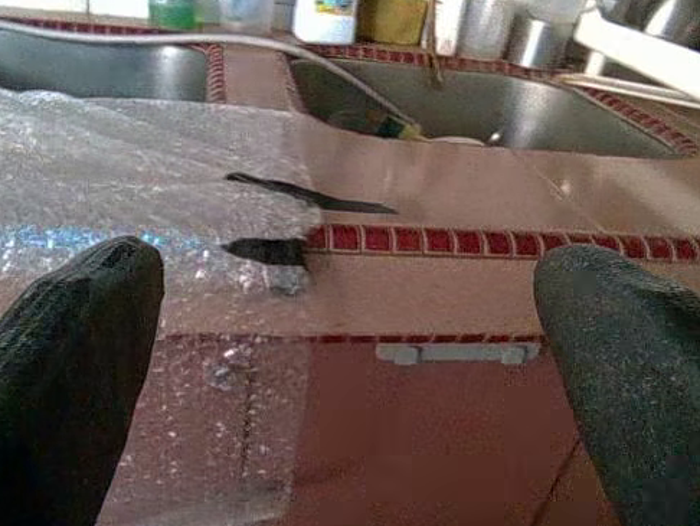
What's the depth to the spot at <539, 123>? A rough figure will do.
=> 84 cm, roughly.
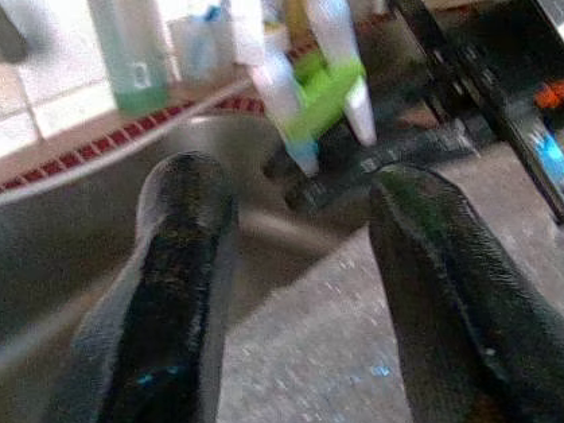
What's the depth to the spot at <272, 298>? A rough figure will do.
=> 27 cm, roughly.
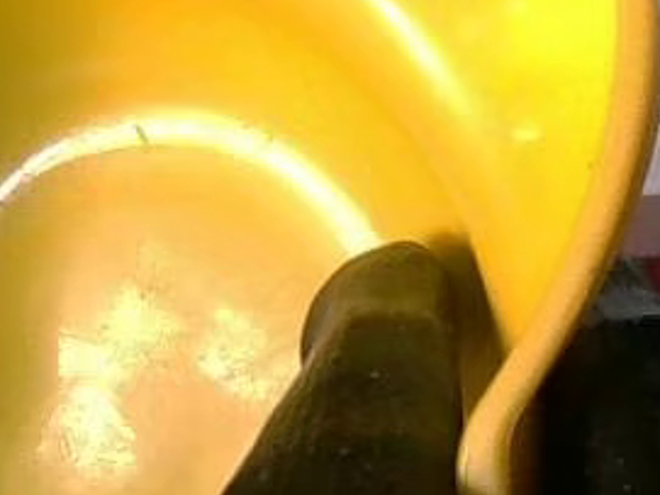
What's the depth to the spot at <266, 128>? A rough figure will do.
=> 12 cm, roughly.
